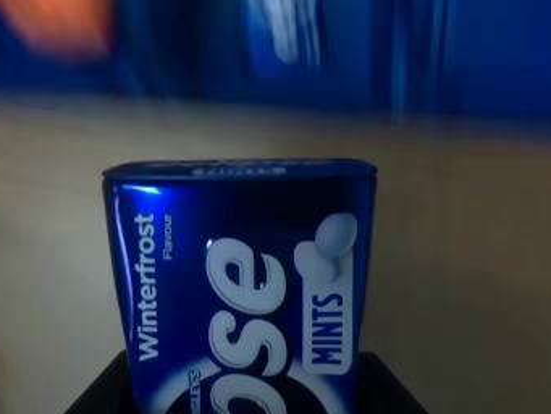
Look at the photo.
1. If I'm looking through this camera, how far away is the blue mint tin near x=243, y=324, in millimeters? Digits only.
69
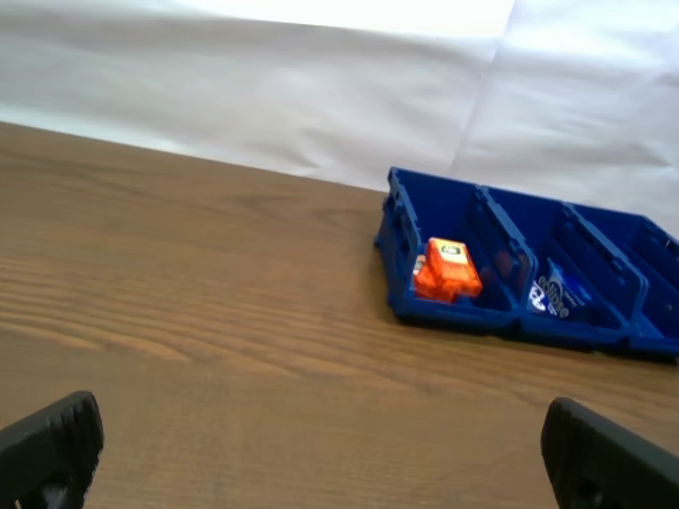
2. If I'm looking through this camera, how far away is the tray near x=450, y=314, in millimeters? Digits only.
387
